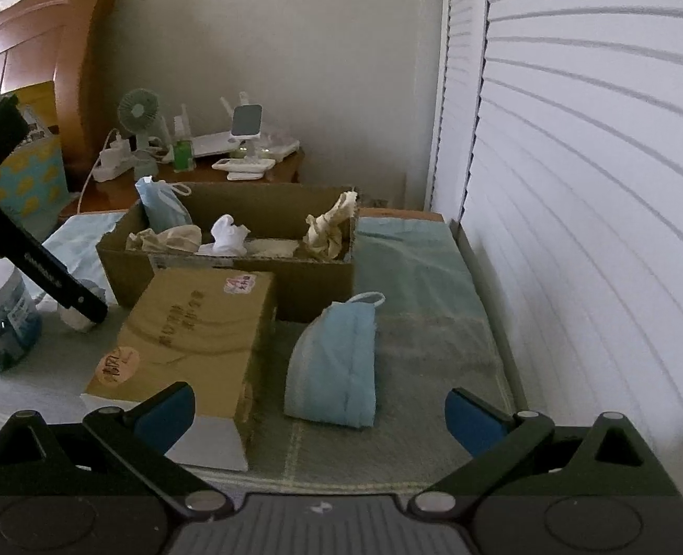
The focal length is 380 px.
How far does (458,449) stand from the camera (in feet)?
0.721

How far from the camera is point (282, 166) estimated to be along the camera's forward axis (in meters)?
0.834

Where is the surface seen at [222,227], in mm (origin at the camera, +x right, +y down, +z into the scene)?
(-107, -46, 339)

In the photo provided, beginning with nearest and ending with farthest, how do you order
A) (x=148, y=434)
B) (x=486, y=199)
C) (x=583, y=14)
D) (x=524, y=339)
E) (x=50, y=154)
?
(x=148, y=434) < (x=583, y=14) < (x=524, y=339) < (x=486, y=199) < (x=50, y=154)

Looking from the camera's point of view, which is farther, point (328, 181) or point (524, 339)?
point (328, 181)

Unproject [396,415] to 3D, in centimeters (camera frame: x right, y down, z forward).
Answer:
(3.6, 8.8, 23.9)

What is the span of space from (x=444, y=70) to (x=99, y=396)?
34.63 inches

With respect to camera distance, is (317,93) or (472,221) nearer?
(472,221)

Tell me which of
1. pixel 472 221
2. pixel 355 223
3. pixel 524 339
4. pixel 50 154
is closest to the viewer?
pixel 524 339

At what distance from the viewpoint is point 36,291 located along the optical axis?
347 mm

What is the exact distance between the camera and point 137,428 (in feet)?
0.273

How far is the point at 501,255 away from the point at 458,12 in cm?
57.3

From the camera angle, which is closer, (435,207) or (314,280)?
(314,280)

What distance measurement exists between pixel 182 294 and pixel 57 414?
0.457ft

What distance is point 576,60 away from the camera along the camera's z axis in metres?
0.194

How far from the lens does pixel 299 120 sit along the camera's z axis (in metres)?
0.932

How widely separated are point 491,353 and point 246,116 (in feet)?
2.213

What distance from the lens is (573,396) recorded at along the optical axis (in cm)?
19.8

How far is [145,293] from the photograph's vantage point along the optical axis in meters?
0.250

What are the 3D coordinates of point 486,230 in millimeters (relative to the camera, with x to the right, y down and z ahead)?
(157, -52, 403)

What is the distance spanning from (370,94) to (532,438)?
37.27 inches

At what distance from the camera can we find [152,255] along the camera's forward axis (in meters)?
0.287

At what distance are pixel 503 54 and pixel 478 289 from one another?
256 millimetres
